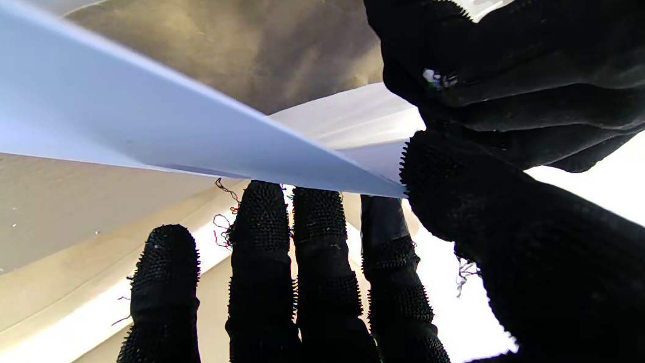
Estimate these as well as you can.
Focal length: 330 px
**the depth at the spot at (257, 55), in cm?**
24.6

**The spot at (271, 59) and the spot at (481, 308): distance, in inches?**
14.4

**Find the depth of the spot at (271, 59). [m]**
0.256

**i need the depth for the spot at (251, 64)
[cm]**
25.1

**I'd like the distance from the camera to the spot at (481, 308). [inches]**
15.5

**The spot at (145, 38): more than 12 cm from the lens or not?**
yep

